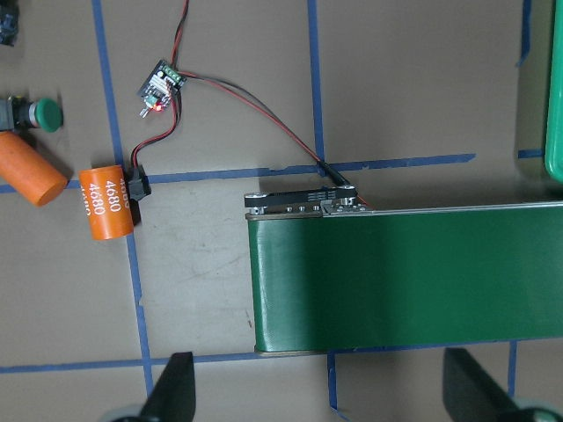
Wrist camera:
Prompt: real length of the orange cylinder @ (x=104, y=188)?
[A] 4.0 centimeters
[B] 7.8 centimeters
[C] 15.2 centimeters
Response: B

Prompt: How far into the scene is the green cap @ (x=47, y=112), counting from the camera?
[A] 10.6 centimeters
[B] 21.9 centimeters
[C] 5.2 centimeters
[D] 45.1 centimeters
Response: D

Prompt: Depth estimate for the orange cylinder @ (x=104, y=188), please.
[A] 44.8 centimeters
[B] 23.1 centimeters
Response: A

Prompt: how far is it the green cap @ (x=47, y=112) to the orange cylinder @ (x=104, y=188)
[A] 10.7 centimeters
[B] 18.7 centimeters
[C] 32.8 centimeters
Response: A

